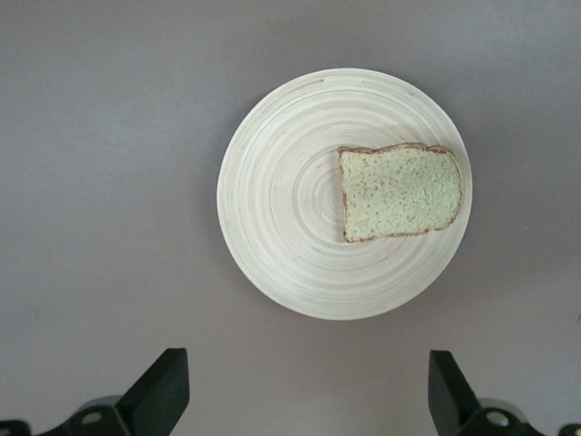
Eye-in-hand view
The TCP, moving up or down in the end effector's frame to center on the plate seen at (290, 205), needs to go 50 millimeters up.
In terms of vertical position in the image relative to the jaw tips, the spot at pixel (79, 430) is further down.
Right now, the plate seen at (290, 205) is 351 millimeters from the gripper tips.
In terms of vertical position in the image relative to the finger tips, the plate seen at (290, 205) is further up.
